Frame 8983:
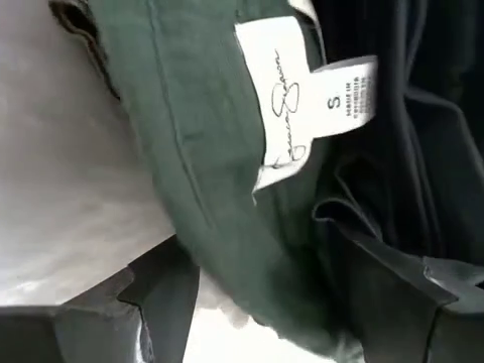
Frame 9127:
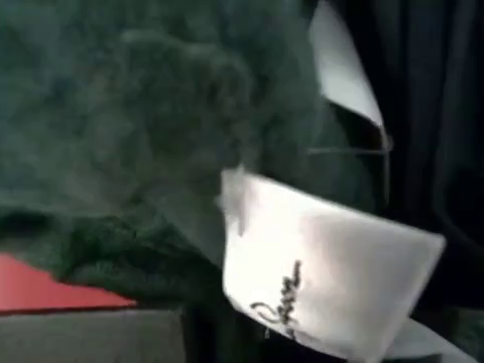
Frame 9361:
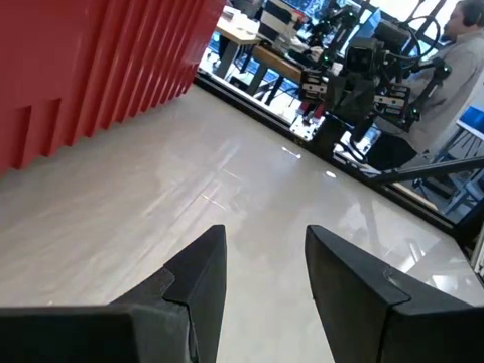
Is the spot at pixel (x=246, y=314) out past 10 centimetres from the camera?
yes
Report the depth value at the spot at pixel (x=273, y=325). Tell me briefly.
It's 30.1 centimetres away.
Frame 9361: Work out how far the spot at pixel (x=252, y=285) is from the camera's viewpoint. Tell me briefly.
About 33.0 centimetres.
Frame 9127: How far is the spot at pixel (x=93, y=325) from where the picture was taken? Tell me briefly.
Roughly 3.5 centimetres.
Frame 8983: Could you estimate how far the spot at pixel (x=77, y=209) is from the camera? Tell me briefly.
Roughly 12.1 centimetres.
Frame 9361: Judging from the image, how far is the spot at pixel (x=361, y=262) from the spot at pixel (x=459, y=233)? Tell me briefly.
I get 81.9 centimetres.
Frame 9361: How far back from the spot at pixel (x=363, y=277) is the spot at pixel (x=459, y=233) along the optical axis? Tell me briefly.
About 67.4 centimetres further away.
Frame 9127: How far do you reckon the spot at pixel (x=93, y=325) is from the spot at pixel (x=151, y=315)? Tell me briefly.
I get 0.6 centimetres.
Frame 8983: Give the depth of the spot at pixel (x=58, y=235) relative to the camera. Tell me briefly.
Roughly 11.2 centimetres.
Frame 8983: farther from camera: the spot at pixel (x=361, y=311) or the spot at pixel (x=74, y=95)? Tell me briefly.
I think the spot at pixel (x=74, y=95).
